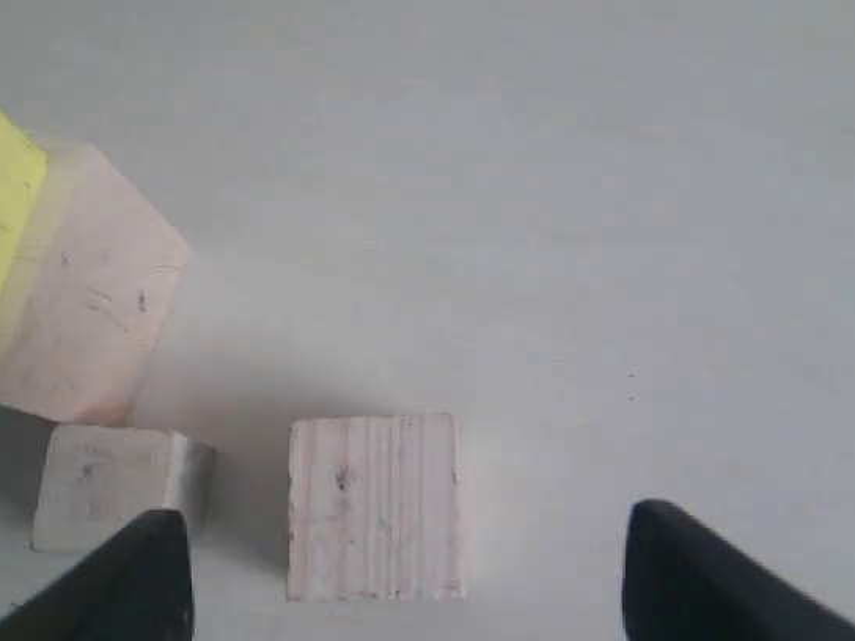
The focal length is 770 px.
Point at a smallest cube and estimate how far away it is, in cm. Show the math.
Position in the image: (106, 475)
Edges: (41, 487), (207, 497)
Apparent size = √((207 - 41)² + (497 - 487)²) = 166 px
Actual size ≈ 5.2 cm
Depth = focal length · actual size / apparent size = 770 · 5.2 / 166 = 24.1 cm
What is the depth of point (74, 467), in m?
0.240
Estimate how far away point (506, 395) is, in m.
0.270
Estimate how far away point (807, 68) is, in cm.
29.2
